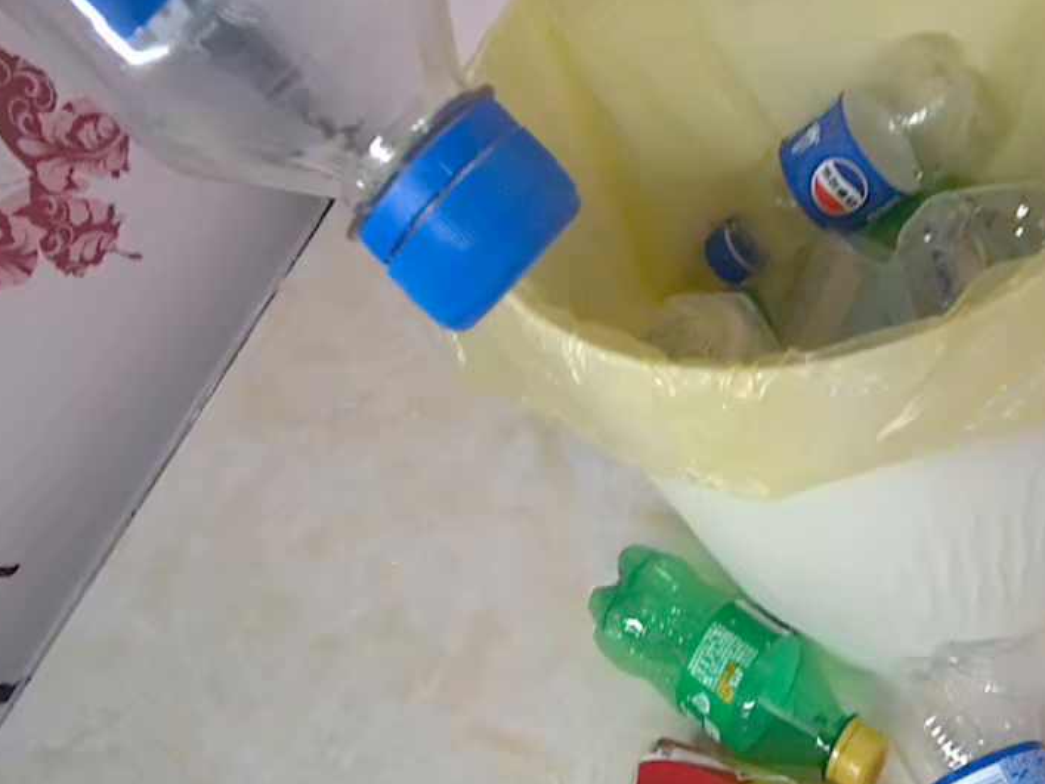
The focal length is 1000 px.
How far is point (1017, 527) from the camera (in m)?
0.379
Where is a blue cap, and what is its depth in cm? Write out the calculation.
Location: (475, 209)
Edges: (396, 284), (539, 142)
Size in the image = √((539 − 396)² + (284 − 142)²) = 202 px
Physical size ≈ 2.9 cm
Distance = focal length × physical size ÷ size in the image = 1000 × 2.9 ÷ 202 = 14.4 cm
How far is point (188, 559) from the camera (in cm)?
70.3
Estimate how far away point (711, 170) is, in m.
0.522
